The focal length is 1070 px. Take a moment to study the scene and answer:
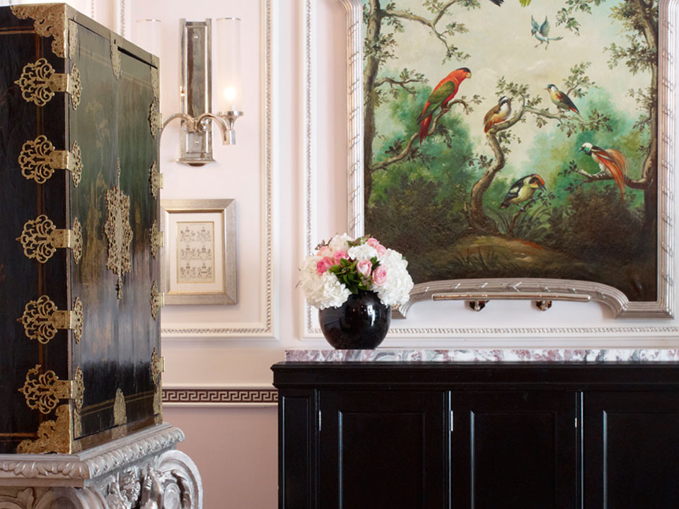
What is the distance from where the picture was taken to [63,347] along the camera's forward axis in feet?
9.43

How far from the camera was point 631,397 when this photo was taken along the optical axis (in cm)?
442

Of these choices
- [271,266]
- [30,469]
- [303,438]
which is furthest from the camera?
[271,266]

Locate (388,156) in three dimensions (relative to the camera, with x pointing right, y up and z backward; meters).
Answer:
(0.24, 0.48, -5.29)

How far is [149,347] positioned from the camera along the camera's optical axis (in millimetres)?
3561

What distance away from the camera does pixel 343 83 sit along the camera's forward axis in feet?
17.7

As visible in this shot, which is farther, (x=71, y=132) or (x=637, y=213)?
(x=637, y=213)

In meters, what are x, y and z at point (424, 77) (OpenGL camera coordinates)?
(0.42, 0.87, -5.29)

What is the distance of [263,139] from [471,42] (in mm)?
1138

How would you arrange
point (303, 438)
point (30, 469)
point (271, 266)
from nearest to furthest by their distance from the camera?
point (30, 469), point (303, 438), point (271, 266)

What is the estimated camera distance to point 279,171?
537 centimetres

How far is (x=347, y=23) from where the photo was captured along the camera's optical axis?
5.33 metres

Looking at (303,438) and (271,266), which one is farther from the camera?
(271,266)

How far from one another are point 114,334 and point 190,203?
2.18 meters

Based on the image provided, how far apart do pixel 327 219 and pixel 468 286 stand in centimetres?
78

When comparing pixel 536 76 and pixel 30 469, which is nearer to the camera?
pixel 30 469

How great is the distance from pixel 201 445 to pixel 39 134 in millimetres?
2813

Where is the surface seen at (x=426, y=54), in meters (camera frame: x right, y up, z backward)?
(0.43, 0.99, -5.29)

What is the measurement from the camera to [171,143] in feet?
17.7

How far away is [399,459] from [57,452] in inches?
75.3

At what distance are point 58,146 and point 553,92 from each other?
301 centimetres

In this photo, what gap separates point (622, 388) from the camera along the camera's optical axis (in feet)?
14.5

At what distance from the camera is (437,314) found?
17.4 ft
